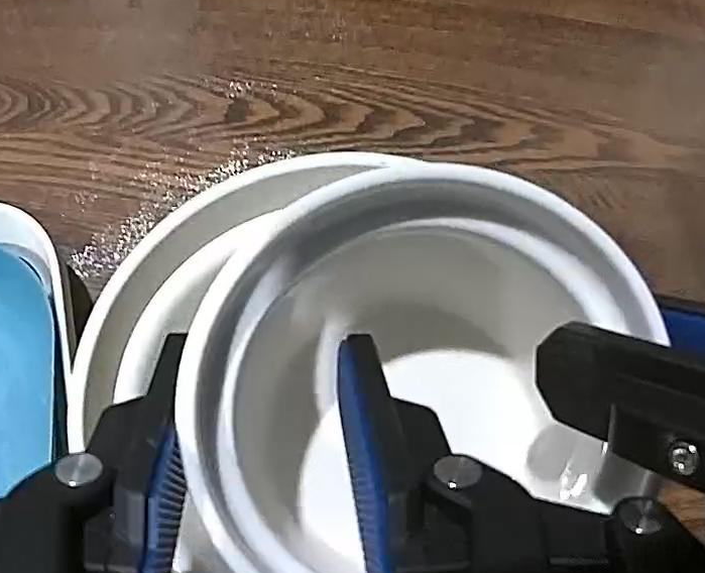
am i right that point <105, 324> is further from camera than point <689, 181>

No.

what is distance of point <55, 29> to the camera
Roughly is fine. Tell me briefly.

Looks like 279 mm.

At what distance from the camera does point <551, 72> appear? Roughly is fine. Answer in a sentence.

The camera is 272 mm from point <551, 72>.

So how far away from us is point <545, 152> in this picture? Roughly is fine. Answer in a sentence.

The camera is 251 mm from point <545, 152>.

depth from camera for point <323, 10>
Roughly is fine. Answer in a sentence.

I'd say 286 mm.

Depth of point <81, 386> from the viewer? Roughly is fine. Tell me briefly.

149 mm or so.

